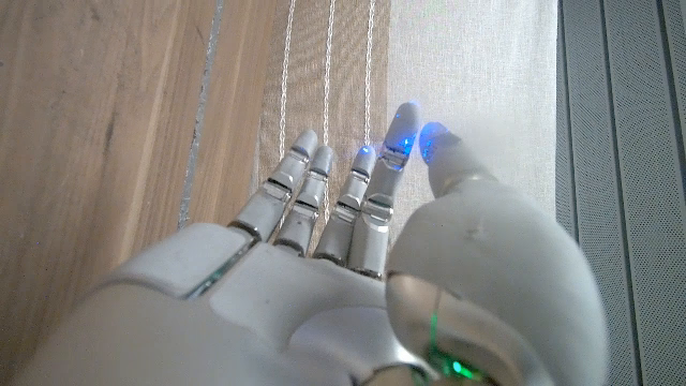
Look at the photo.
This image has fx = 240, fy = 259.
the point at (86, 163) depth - 17 centimeters
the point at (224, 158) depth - 40 centimeters
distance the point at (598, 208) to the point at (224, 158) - 155 centimeters
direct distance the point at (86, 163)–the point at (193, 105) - 15 centimeters
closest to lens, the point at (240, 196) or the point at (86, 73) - the point at (86, 73)
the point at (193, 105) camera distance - 29 centimeters
